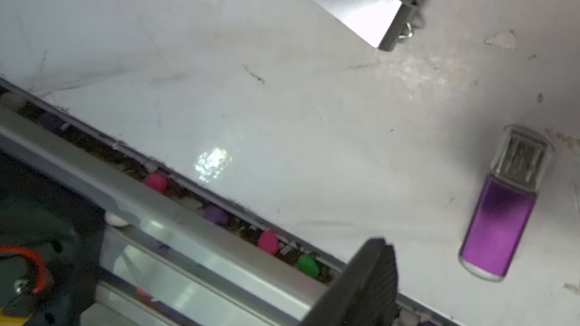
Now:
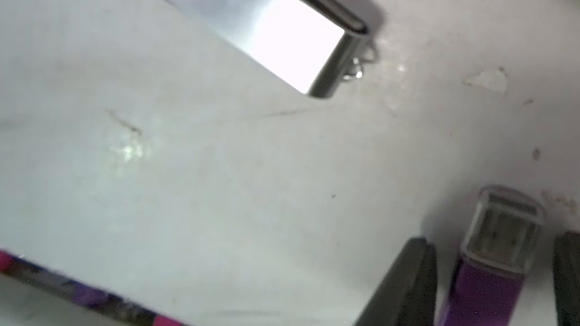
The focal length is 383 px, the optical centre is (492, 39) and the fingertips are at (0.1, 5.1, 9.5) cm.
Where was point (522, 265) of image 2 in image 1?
[533, 185]
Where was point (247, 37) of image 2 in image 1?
[338, 7]
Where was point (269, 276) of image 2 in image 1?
[345, 193]
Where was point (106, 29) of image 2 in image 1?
[246, 8]
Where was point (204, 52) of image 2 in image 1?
[307, 22]
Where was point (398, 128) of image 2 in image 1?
[437, 77]
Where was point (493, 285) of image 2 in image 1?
[511, 200]
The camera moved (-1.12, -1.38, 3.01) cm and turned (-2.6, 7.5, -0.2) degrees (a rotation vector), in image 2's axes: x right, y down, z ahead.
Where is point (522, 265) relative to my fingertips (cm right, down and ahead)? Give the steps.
In image 1: (533, 185)
Lens distortion: small
Without the rotation = (533, 185) rotated by (2.6, -7.5, 0.2) degrees = (482, 165)
Disparity in y = 165 - 265 = -100 px
Pixels from centre = 165 - 39 = 126 px
Depth = (focal length * move down - pixels from centre * move ahead) / disparity = (383 * (-1.38) - 126 * 3.01) / (-100) = (-528.54 - 379.26) / (-100) = -907.8 / (-100) = 9.1 cm
Right of the camera: about 0.7 cm
Down from the camera: about 5.0 cm
From the fingertips = (right, down, depth) - fingertips = (0.7, 5.0, 9.1) - (0.1, 5.1, 9.5) = (0.6, -0.1, -0.4) cm
Is that point where the fingertips would close? yes
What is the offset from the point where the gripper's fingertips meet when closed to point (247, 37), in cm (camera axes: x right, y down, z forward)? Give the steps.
In image 1: (338, 7)
Lens distortion: small
Without the rotation = (338, 7) rotated by (2.6, -7.5, 0.2) degrees = (275, -14)
Disparity in y = -14 - 37 = -51 px
Pixels from centre = -14 - 39 = -53 px
Depth = (focal length * move down - pixels from centre * move ahead) / disparity = (383 * (-1.38) - (-53) * 3.01) / (-51) = (-528.54 - (-159.53)) / (-51) = -369.01 / (-51) = 7.2 cm
Right of the camera = (x - centre x) * depth / focal length = (247 - 492) * 7.2 / 383 = -4.6 cm
Down from the camera = (y - centre y) * depth / focal length = (37 - 39) * 7.2 / 383 = 0.0 cm
From the fingertips = (right, down, depth) - fingertips = (-4.6, 0.0, 7.2) - (0.1, 5.1, 9.5) = (-4.7, -5.1, -2.3) cm
Is that point where the fingertips would close? no
